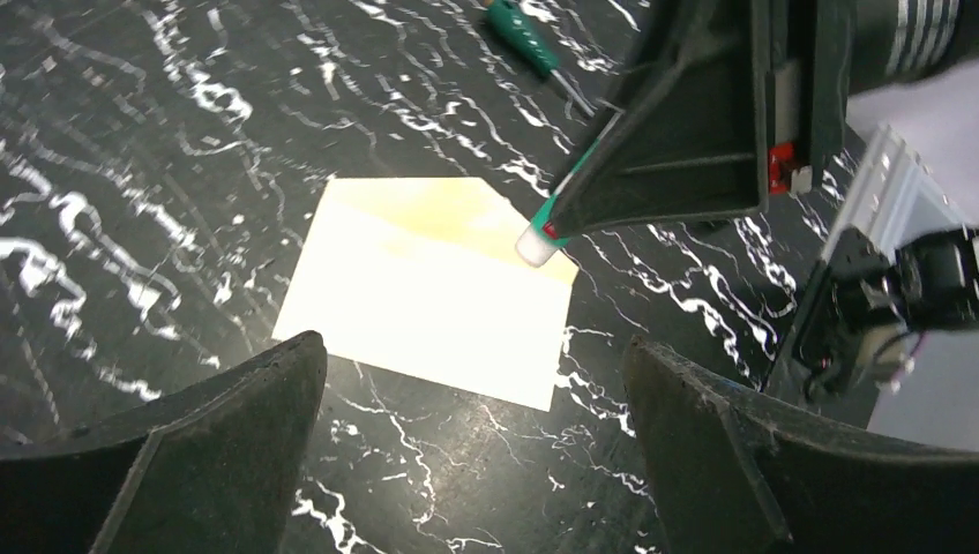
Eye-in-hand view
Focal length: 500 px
Measured against the claw, the green-handled screwdriver lies right.
The remaining forward travel before the fingers are even with the green-handled screwdriver is 39.6 cm.
From where the picture was taken, the cream envelope is about 39.2 cm away.
To grasp the cream envelope, the jaws have to slide left.
